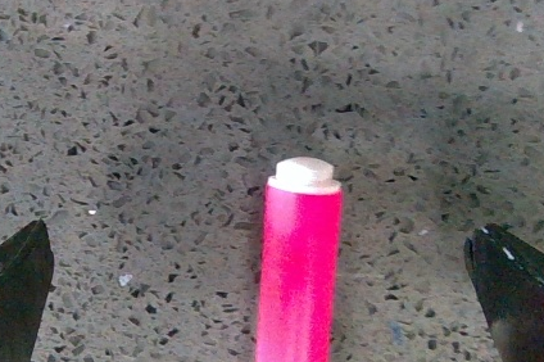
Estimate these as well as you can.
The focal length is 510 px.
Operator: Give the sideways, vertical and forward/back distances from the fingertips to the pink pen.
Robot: 1.0 cm right, then 1.1 cm down, then 0.5 cm back.
